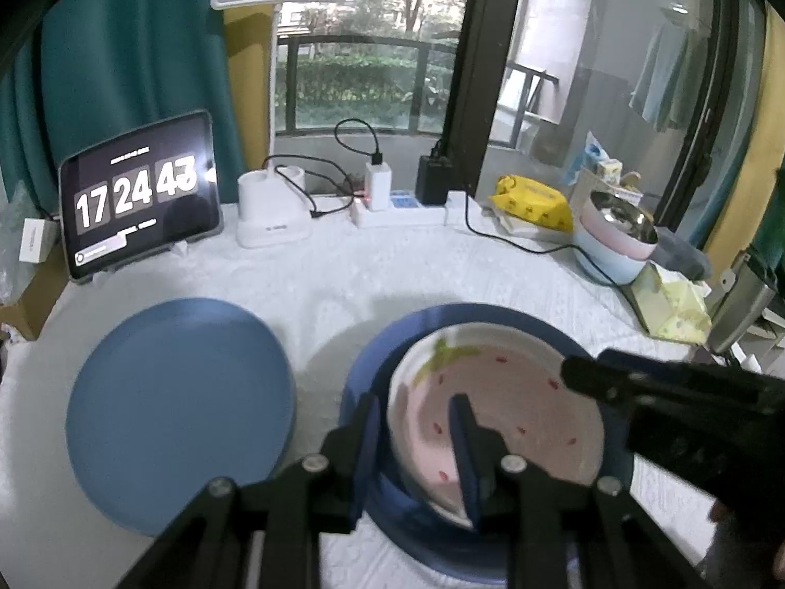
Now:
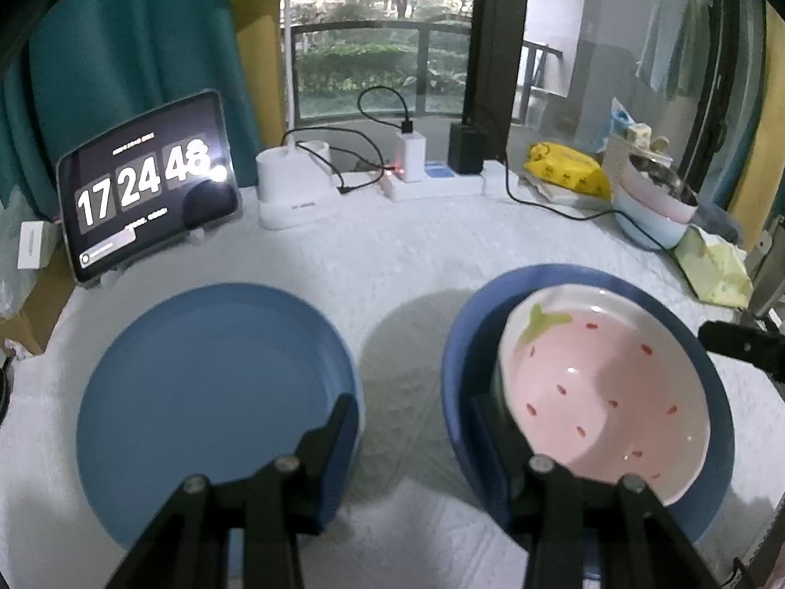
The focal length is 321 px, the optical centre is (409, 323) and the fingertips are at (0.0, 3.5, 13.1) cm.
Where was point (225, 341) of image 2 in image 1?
[195, 348]
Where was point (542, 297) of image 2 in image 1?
[448, 333]
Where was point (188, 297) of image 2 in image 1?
[166, 306]
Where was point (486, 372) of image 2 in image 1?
[385, 398]
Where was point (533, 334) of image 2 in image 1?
[438, 365]
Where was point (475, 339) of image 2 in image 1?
[383, 367]
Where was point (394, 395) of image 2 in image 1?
[327, 405]
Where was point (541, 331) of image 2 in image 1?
[449, 362]
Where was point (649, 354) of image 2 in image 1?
[555, 389]
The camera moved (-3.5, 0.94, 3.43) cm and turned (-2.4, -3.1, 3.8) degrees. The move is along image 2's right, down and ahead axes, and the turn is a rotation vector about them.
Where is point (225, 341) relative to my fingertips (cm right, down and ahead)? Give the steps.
Match in image 1: (195, 348)
Lens distortion: too large to triangulate
Depth by eye ≈ 20.1 cm
Right of the camera ≈ -13.1 cm
Down from the camera ≈ 1.2 cm
From the fingertips = (right, down, depth) - fingertips = (-13.1, 1.2, 20.1) - (0.0, 3.5, 13.1) = (-13.1, -2.3, 7.0) cm
Between the fingers? no
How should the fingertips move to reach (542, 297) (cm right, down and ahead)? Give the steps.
Match in image 1: (448, 333)
Lens distortion: too large to triangulate
Depth by eye ≈ 14.9 cm
Right of the camera ≈ 6.6 cm
Down from the camera ≈ -1.3 cm
From the fingertips = (right, down, depth) - fingertips = (6.6, -1.3, 14.9) - (0.0, 3.5, 13.1) = (6.6, -4.8, 1.8) cm
Between the fingers? no
